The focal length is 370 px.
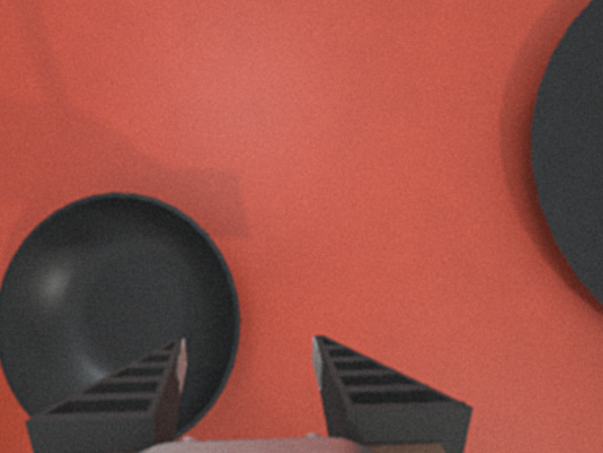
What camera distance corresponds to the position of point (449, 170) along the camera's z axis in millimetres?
250

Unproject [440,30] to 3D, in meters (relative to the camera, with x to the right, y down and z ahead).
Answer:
(0.090, -0.132, 0.250)

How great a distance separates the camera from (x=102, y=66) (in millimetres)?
241

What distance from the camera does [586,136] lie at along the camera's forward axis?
9.56 inches

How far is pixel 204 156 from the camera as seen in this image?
0.244m

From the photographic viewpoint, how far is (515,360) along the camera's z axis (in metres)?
0.251

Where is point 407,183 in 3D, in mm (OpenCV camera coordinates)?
(66, -30, 249)

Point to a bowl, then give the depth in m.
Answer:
(115, 302), 0.237 m

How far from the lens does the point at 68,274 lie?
23.1 centimetres

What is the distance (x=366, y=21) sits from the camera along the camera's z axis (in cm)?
24.9

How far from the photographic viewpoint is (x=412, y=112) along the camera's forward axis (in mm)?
249
